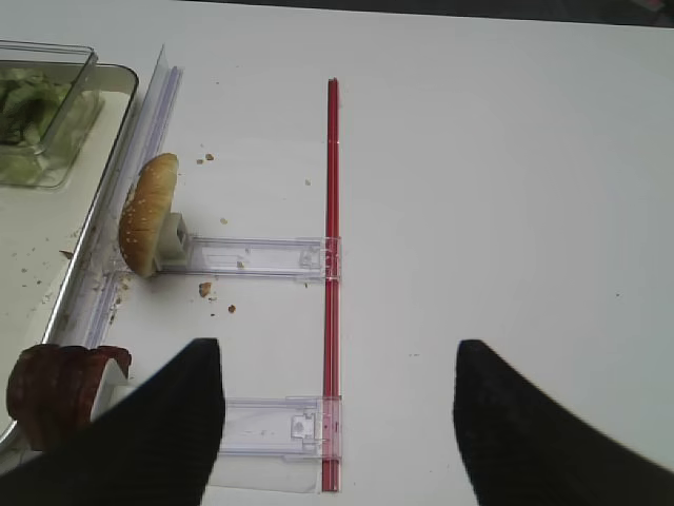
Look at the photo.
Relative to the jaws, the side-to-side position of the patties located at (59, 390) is 14.8 centimeters to the left.
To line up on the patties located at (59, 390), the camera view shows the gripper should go down.
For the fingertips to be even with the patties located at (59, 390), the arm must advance 12.8 centimeters.
